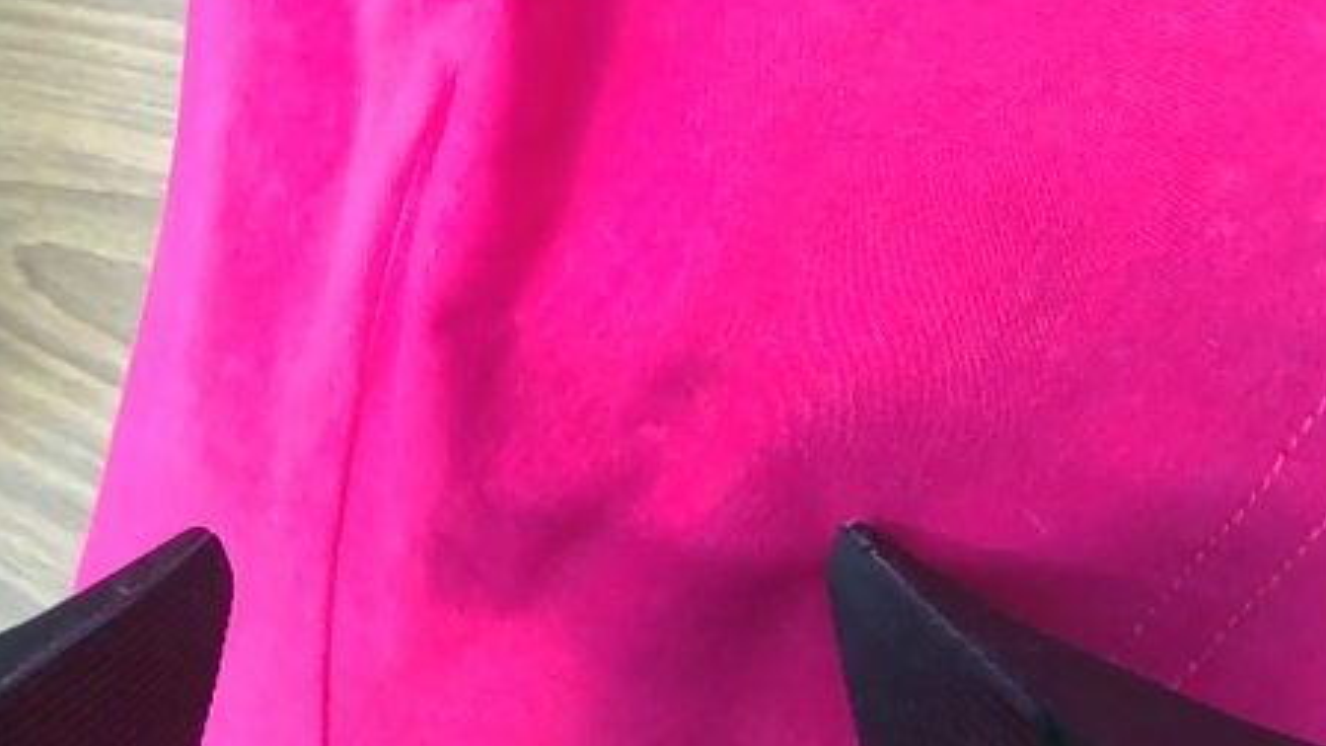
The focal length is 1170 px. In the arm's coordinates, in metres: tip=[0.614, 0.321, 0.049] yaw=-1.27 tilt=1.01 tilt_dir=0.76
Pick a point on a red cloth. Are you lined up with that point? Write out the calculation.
Red cloth: pixel (756, 116)
Where the gripper would land, going straight down: (587, 538)
Offset right in the picture ~ 0.027 m
Offset up in the picture ~ 0.053 m
Picture right, in the arm's axes = (cos(yaw), sin(yaw)) = (cos(-1.27), sin(-1.27)) = (0.296, -0.955)
Picture up, in the arm's axes = (-sin(yaw), cos(yaw)) = (0.955, 0.296)
Move = offset right * picture right + offset up * picture up = 0.027 * (0.296, -0.955) + 0.053 * (0.955, 0.296) = (0.059, -0.010) m
Goal = tip + move = (0.614, 0.321) + (0.059, -0.010) = (0.673, 0.311) m
Length of the move = sqrt(0.059**2 + (-0.010)**2) = 0.060 m
Lined up (within 0.02 m)? 0.060 >= 0.02, so no
